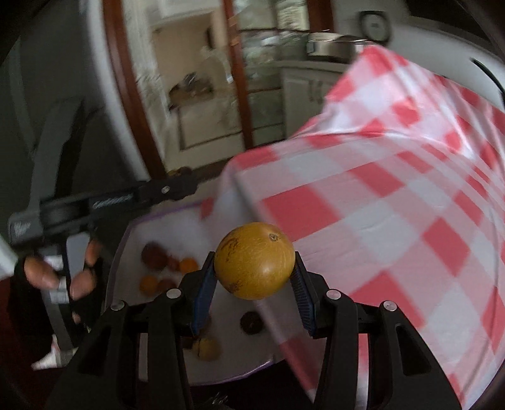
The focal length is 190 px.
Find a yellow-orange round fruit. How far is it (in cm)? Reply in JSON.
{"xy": [255, 258], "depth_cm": 9.2}
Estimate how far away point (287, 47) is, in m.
1.081
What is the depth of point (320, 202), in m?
0.170
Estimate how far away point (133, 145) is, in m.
1.060
